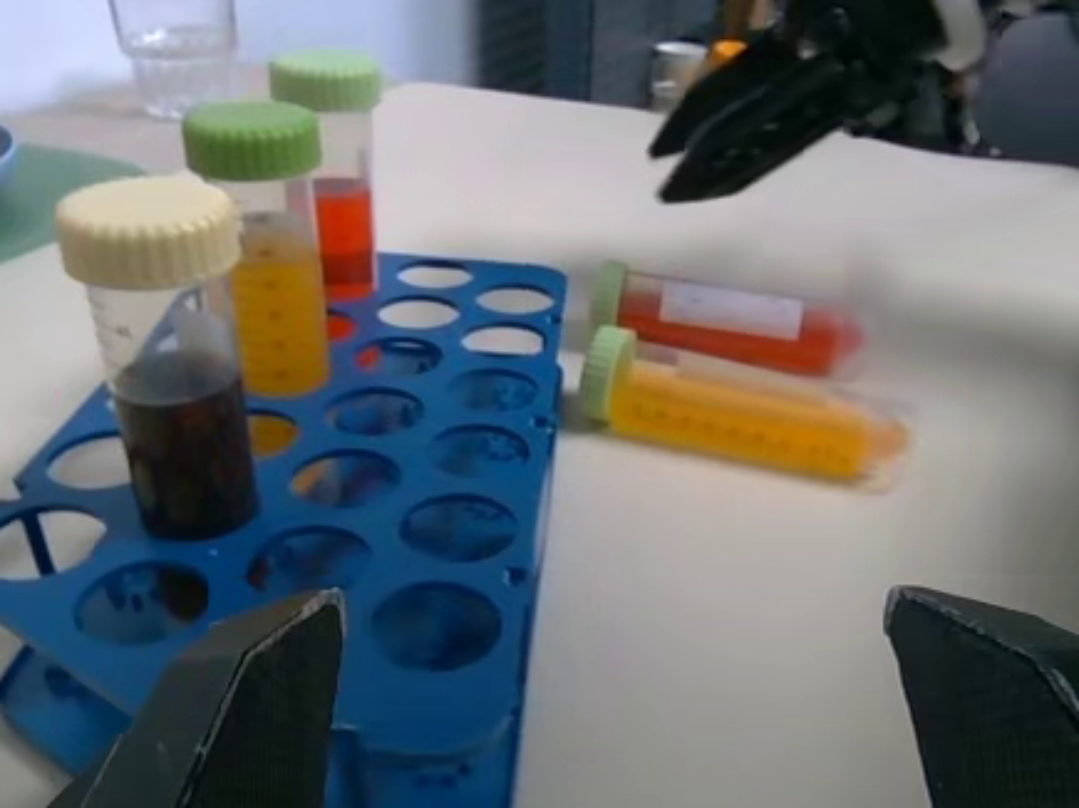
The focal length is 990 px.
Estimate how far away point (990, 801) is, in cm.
8.1
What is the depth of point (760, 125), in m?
0.38
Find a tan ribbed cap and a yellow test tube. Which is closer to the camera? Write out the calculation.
Tan ribbed cap: pixel (142, 231), depth ≈ 18.9 cm
Yellow test tube: pixel (809, 434), depth ≈ 33.4 cm
Comparison: 18.9 < 33.4
Answer: tan ribbed cap
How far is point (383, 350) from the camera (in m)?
0.33
